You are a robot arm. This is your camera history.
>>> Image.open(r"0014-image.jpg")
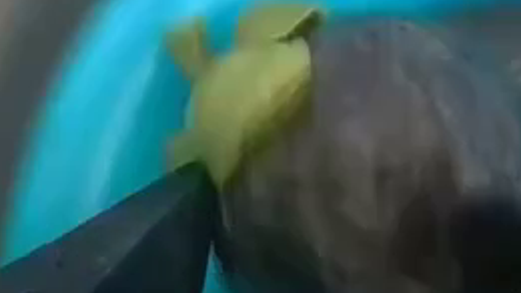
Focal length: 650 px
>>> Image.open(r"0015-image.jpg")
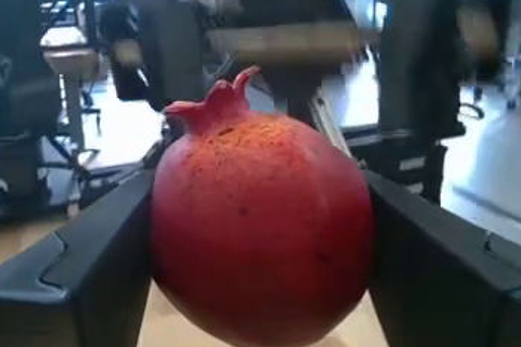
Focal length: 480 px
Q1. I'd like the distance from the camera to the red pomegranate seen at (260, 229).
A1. Around 3.2 inches

